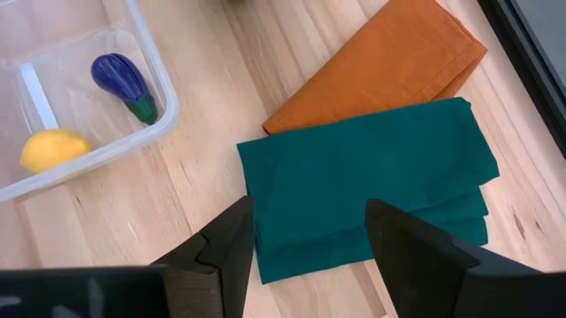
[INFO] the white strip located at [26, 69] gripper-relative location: 26cm left; 4cm up; 20cm forward.
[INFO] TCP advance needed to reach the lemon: 13cm.
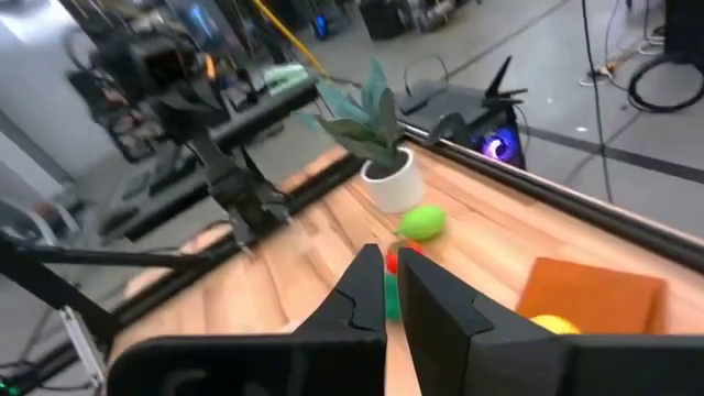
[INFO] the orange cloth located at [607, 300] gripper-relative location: 24cm right; 16cm down; 20cm forward.
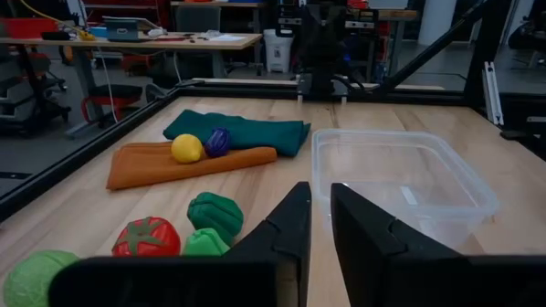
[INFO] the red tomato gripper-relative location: 14cm left; 10cm down; 12cm forward.
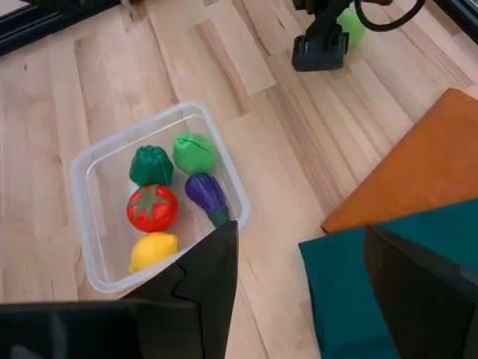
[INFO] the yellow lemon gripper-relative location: 13cm left; 12cm down; 19cm forward.
